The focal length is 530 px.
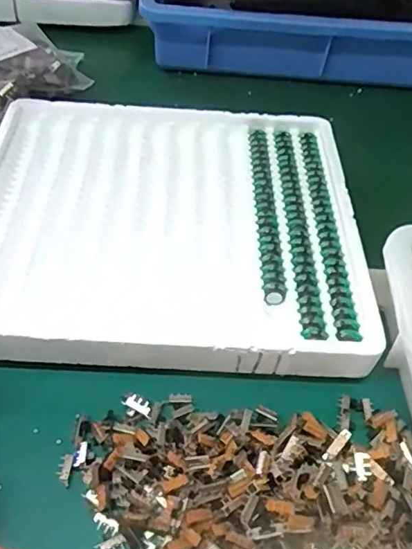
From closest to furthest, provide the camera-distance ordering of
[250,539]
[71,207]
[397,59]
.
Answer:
1. [250,539]
2. [71,207]
3. [397,59]

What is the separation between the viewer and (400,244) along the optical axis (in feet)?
1.232

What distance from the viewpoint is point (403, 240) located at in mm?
377

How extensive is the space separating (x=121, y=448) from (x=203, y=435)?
2.09 inches

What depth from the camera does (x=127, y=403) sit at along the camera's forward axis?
1.157 feet

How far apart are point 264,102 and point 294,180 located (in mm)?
203

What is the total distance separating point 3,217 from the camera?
17.65 inches

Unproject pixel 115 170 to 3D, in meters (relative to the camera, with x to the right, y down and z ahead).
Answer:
(-0.084, -0.096, 0.487)

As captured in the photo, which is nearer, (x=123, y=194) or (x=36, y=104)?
(x=123, y=194)

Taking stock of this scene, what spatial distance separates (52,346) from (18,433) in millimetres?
62

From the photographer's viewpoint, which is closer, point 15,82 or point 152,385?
point 152,385

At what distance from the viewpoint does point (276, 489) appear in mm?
312

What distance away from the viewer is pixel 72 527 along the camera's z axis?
0.311 meters

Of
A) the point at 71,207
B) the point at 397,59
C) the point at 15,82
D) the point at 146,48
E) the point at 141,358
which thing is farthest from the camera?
the point at 146,48

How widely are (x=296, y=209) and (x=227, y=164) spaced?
0.092m

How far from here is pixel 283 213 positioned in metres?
0.456

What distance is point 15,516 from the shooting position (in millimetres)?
313

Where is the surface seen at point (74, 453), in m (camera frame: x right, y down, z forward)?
(-0.085, 0.116, 0.336)

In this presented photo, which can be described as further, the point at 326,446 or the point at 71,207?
the point at 71,207

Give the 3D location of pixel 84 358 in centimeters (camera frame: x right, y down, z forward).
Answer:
(-8.4, 5.8, 35.9)

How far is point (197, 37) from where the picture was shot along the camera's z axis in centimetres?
59.7

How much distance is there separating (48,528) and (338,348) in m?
0.217

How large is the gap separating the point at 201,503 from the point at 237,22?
0.498m
